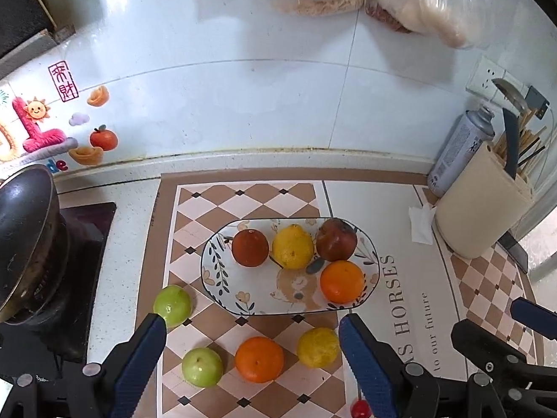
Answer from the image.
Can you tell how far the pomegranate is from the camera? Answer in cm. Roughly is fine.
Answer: 36 centimetres
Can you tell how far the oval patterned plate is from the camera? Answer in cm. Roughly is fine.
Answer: 37 centimetres
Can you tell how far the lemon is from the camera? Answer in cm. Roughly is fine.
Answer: 36 centimetres
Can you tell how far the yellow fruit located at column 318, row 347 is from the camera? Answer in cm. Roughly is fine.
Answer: 30 centimetres
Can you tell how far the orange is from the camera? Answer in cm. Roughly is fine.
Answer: 34 centimetres
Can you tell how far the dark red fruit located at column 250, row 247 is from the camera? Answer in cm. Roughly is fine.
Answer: 37 centimetres
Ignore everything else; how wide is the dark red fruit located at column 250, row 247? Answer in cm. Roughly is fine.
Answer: 5 centimetres
